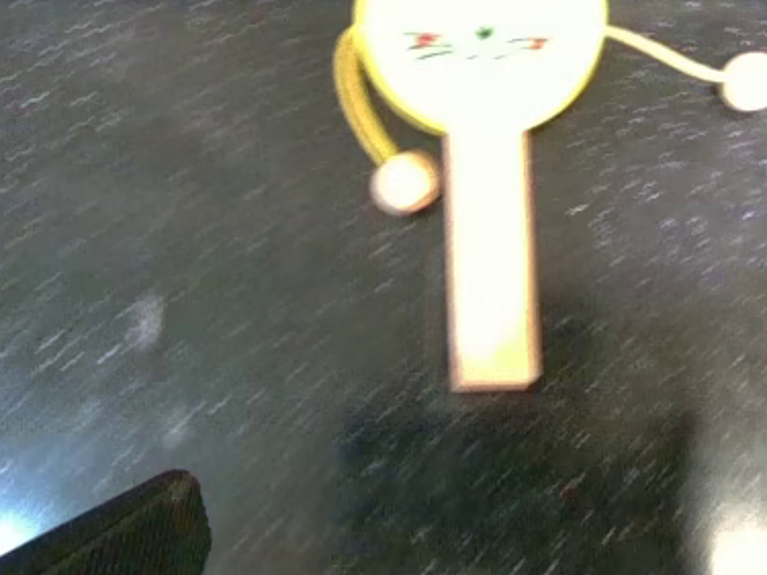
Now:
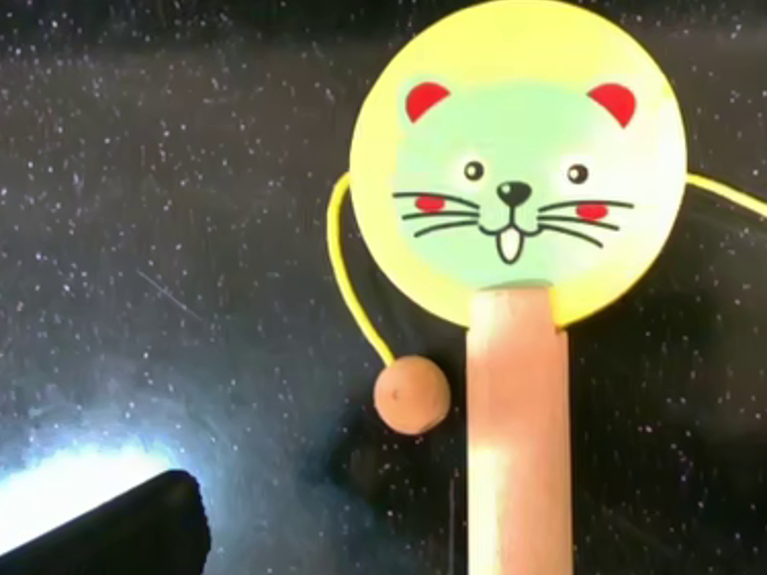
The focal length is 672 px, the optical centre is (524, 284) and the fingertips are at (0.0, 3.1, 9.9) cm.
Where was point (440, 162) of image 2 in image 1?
[432, 12]
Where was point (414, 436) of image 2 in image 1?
[401, 225]
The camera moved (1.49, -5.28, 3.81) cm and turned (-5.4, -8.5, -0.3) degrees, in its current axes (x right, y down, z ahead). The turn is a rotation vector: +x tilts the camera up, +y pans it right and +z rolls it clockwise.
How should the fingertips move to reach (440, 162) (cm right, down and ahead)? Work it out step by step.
Same point in image 1: (432, 12)
Lens distortion: small
With the camera's turn undone = (432, 12) rotated by (5.4, 8.5, 0.3) degrees = (532, -62)
Disparity in y = -62 - 162 = -224 px
Pixels from centre = -62 - 284 = -346 px
Depth = (focal length × move down - pixels from centre × move ahead) / disparity = (672 × (-5.28) - (-346) × 3.81) / (-224) = (-3548.16 - (-1318.26)) / (-224) = -2229.9 / (-224) = 10.0 cm
Right of the camera = (x - centre x) × depth / focal length = (440 - 524) × 10.0 / 672 = -1.2 cm
Down from the camera = (y - centre y) × depth / focal length = (162 - 284) × 10.0 / 672 = -1.8 cm
Offset = (right, down, depth) - fingertips = (-1.2, -1.8, 10.0) - (0.0, 3.1, 9.9) = (-1.2, -4.9, 0.1) cm
Between the fingers? no
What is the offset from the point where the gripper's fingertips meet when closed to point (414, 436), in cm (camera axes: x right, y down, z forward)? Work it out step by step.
Same point in image 1: (401, 225)
Lens distortion: small
With the camera's turn undone = (401, 225) rotated by (5.4, 8.5, 0.3) degrees = (502, 161)
Disparity in y = 161 - 436 = -275 px
Pixels from centre = 161 - 284 = -123 px
Depth = (focal length × move down - pixels from centre × move ahead) / disparity = (672 × (-5.28) - (-123) × 3.81) / (-275) = (-3548.16 - (-468.63)) / (-275) = -3079.53 / (-275) = 11.2 cm
Right of the camera = (x - centre x) × depth / focal length = (414 - 524) × 11.2 / 672 = -1.8 cm
Down from the camera = (y - centre y) × depth / focal length = (436 - 284) × 11.2 / 672 = 2.5 cm
Offset = (right, down, depth) - fingertips = (-1.8, 2.5, 11.2) - (0.0, 3.1, 9.9) = (-1.8, -0.6, 1.3) cm
Between the fingers? maybe
